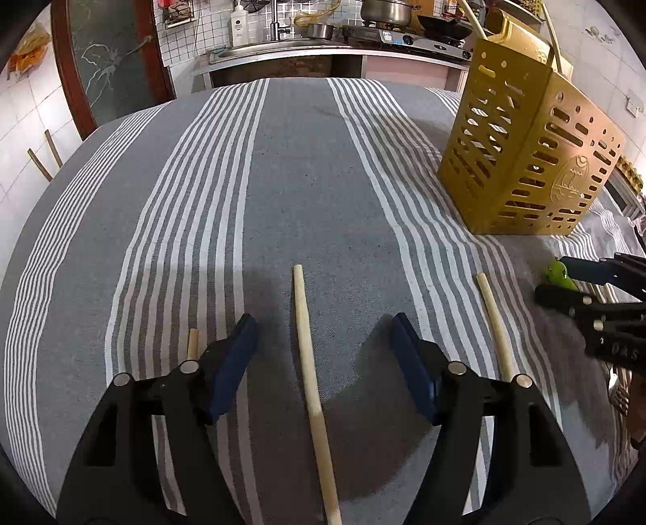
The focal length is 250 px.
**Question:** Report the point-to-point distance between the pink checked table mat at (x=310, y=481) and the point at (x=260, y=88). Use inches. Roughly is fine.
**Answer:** I don't see the pink checked table mat anywhere in the frame.

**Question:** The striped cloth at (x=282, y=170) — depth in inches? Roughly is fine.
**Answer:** 7 inches

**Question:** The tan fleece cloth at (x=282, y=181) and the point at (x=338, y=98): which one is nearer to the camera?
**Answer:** This photo doesn't show any tan fleece cloth.

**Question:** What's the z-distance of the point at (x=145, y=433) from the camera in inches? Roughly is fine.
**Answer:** 2 inches

